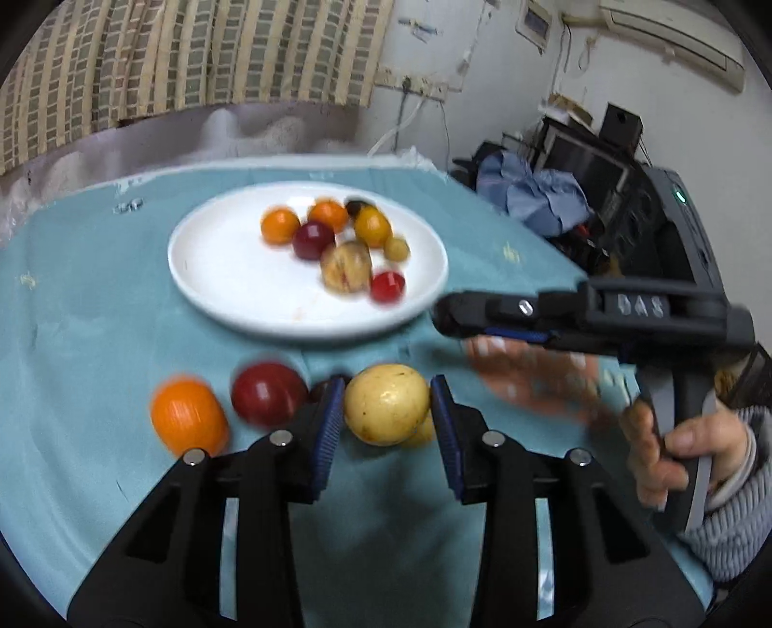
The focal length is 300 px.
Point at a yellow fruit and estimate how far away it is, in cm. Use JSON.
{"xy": [386, 403], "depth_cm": 10.9}
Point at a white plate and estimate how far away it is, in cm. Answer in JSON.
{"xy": [203, 270], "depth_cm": 21.7}
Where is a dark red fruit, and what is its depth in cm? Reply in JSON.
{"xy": [266, 393], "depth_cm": 13.1}
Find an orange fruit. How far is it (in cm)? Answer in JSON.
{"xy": [189, 420], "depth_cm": 10.5}
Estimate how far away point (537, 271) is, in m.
0.338
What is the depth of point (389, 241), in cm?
28.0
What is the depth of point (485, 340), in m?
0.229
